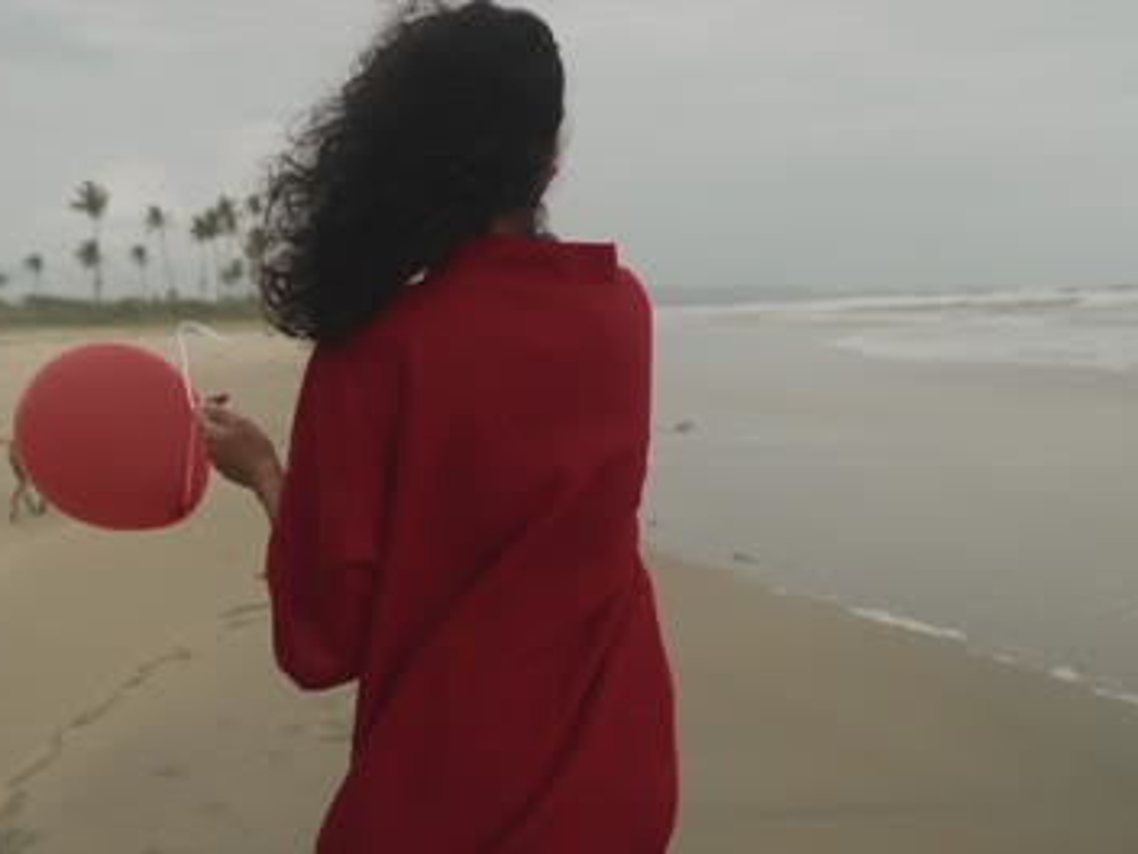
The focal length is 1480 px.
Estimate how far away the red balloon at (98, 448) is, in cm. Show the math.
Edge pixels: (11, 440), (203, 441)
Actual span ≈ 23.0 cm
Span in the image = √((203 - 11)² + (441 - 440)²) = 192 px
Depth = focal length · actual span / span in the image = 1480 · 23.0 / 192 = 177.3 cm
